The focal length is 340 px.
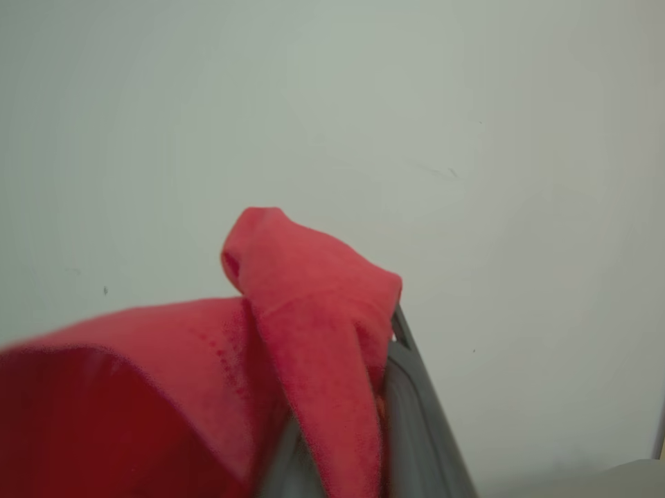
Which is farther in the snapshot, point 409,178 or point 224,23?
point 409,178

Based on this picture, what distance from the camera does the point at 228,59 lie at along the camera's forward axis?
0.417m

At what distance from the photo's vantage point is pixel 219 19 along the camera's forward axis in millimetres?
414

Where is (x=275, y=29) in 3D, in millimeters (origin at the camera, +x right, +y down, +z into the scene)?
(-67, -260, 424)

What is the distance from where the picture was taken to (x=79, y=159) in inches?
16.48

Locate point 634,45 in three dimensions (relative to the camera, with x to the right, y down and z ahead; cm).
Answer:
(46.2, -31.9, 46.7)

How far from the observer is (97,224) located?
1.482 ft

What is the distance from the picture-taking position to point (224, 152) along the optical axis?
1.431 feet

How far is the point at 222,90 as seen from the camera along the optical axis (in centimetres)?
41.9

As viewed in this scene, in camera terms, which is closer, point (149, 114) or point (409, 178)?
point (149, 114)

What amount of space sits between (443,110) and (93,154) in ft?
1.437

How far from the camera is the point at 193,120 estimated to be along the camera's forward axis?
0.419 metres

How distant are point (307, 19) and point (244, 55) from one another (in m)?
0.087

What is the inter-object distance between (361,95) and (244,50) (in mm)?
148

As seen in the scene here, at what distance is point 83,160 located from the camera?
1.375 feet

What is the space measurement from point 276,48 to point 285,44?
0.011 m

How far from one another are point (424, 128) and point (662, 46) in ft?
1.398

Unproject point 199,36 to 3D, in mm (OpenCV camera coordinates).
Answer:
(-151, -242, 414)

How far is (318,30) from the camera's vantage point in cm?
42.5

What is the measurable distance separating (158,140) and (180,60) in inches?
3.64
